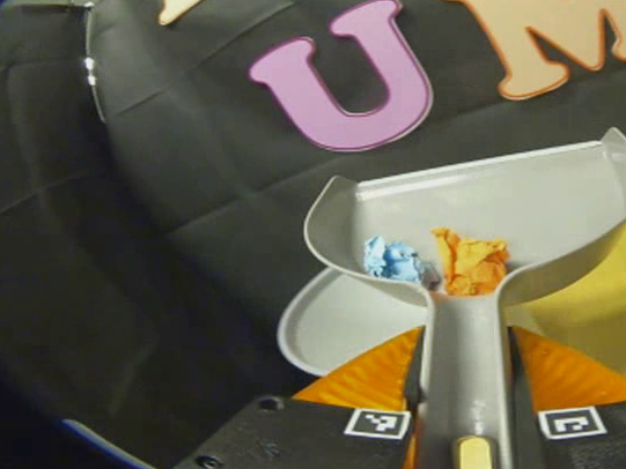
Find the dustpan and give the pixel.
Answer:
[493,217]

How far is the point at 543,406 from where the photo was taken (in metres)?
0.07

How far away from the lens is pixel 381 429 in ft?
0.24

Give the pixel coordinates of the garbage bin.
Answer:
(319, 327)

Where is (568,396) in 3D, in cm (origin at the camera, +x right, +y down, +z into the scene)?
(6.1, 5.3, 7.3)

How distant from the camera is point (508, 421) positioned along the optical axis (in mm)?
77

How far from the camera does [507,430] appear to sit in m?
0.08

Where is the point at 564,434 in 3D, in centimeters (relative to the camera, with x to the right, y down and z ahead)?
(4.5, 5.1, 5.4)

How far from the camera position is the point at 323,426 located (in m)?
0.08

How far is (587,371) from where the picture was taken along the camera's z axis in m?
0.08

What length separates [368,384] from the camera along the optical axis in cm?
10.1

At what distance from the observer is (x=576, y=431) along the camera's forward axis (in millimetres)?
54
